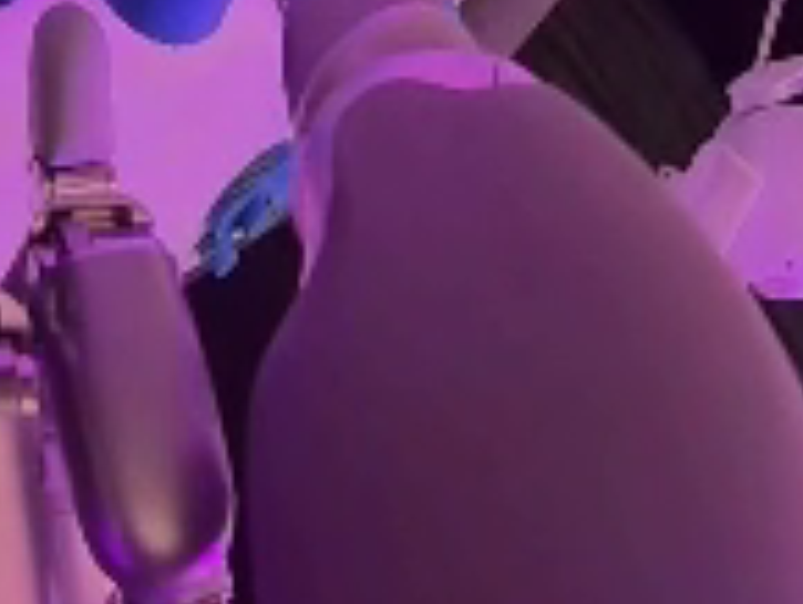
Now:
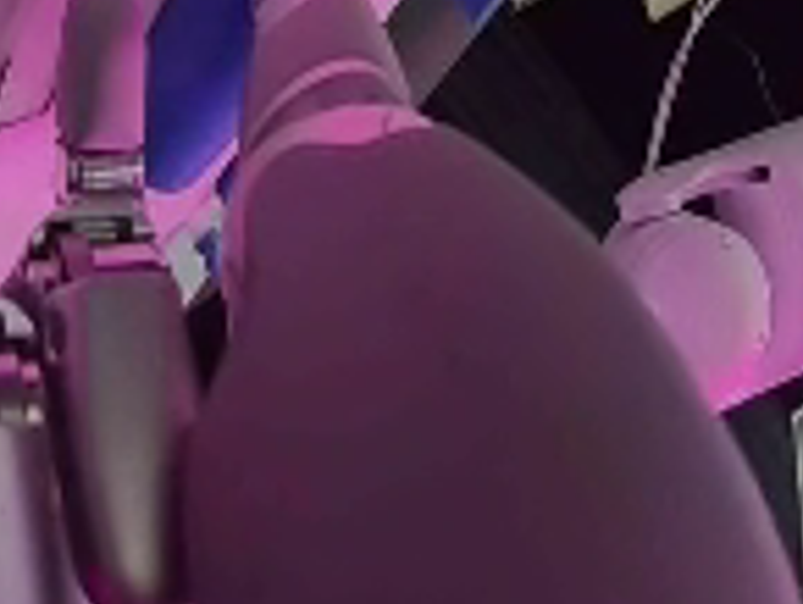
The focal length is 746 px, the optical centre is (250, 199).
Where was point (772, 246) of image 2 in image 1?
out of view
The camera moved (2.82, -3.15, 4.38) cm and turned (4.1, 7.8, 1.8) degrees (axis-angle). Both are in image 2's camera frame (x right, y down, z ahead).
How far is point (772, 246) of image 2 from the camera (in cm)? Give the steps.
In image 1: out of view, so can't triangulate
Depth ≈ 32.8 cm
